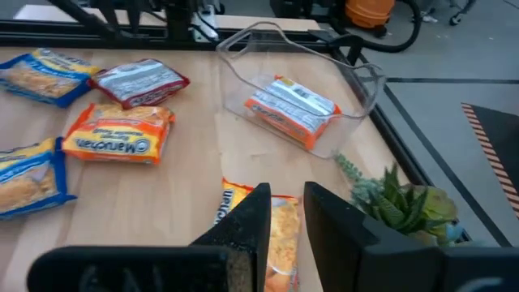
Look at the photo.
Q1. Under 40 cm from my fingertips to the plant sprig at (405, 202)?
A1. yep

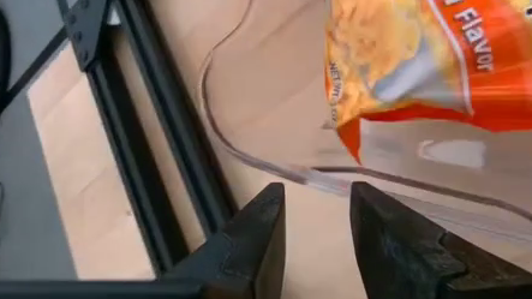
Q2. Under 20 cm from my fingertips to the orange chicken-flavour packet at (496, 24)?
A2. yep

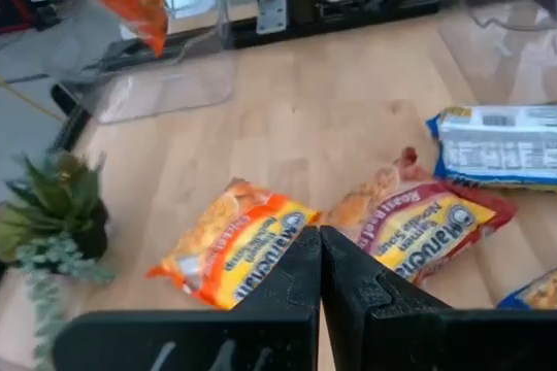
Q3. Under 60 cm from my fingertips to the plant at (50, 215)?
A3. yep

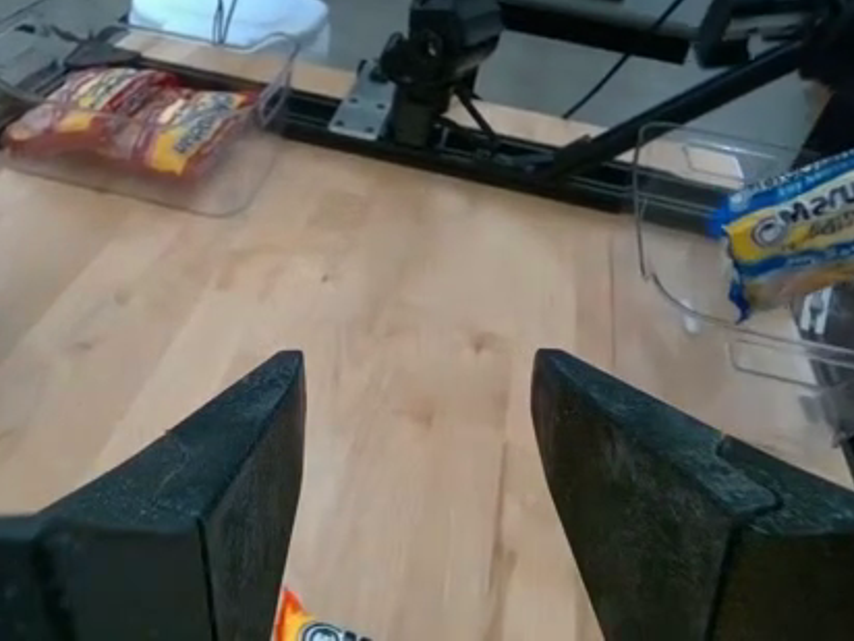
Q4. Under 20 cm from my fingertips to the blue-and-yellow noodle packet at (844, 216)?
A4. nope

